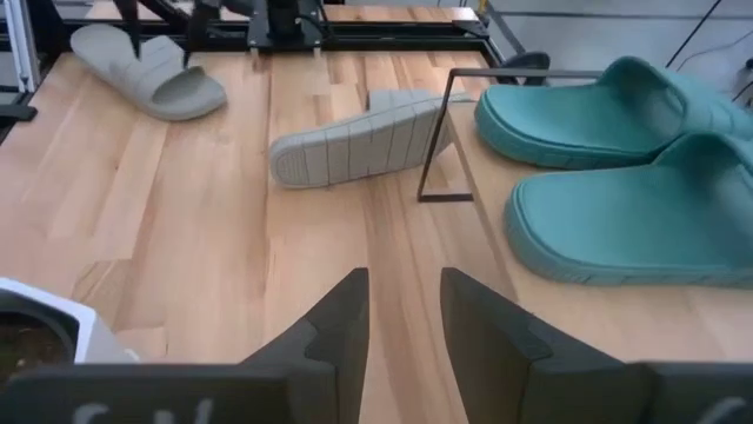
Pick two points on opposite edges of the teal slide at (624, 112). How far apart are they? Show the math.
True size ≈ 18.3 cm
Endpoints: (487, 142), (715, 93)
Size in the image = √((715 - 487)² + (142 - 93)²) = 233 px
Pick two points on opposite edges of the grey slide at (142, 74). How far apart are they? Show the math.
True size ≈ 10.3 cm
Endpoints: (126, 96), (170, 40)
Size in the image = √((170 - 126)² + (96 - 40)²) = 71 px
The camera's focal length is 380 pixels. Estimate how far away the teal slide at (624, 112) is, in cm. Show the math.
Depth = focal length · true size / size in the image = 380 · 18.3 / 233 = 29.8 cm
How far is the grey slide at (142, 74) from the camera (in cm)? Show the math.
Depth = focal length · true size / size in the image = 380 · 10.3 / 71 = 55.1 cm
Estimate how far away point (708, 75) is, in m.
2.548
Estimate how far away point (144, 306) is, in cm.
36.9
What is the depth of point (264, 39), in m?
0.653
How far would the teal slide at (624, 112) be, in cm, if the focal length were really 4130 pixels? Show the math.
Depth = focal length · true size / size in the image = 4130 · 18.3 / 233 = 324.4 cm
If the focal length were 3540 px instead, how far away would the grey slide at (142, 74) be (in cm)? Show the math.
Depth = focal length · true size / size in the image = 3540 · 10.3 / 71 = 513.5 cm
